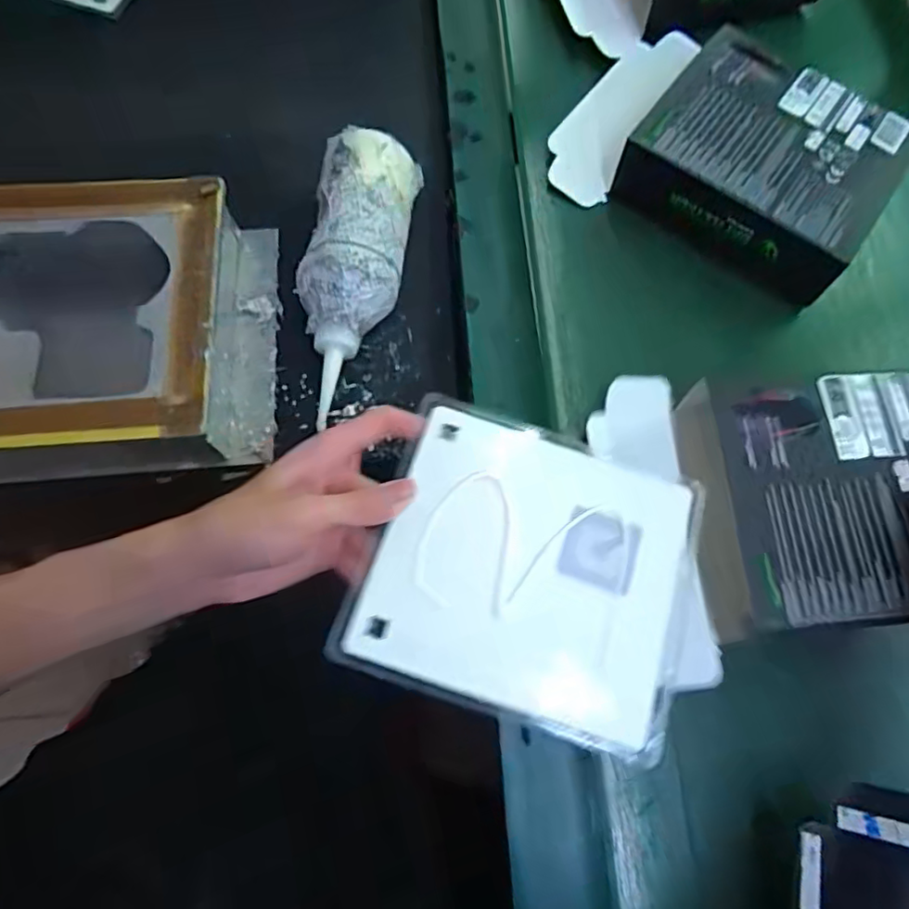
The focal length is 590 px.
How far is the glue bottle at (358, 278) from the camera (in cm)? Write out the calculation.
Endpoints: (382, 131), (317, 431)
Physical size ≈ 22.5 cm
Size in pixels = √((382 - 317)² + (431 - 131)²) = 307 px
Depth = focal length × physical size / size in pixels = 590 × 22.5 / 307 = 43.2 cm
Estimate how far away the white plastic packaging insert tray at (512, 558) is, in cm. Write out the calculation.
Endpoints: (335, 620), (665, 732)
Physical size ≈ 18.9 cm
Size in pixels = √((665 - 335)² + (732 - 620)²) = 348 px
Depth = focal length × physical size / size in pixels = 590 × 18.9 / 348 = 32.0 cm
